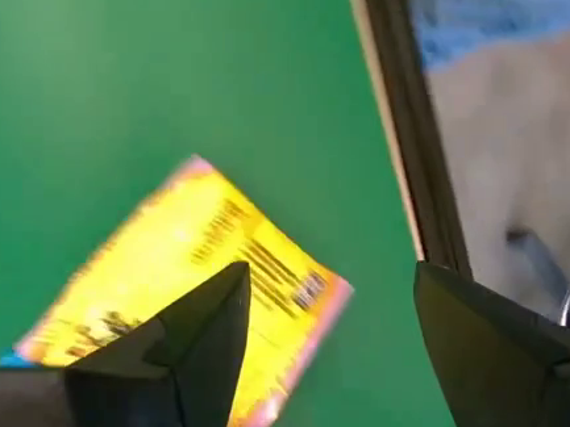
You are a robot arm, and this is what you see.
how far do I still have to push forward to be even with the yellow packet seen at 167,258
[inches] about 1in
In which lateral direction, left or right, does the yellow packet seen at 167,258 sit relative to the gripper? left
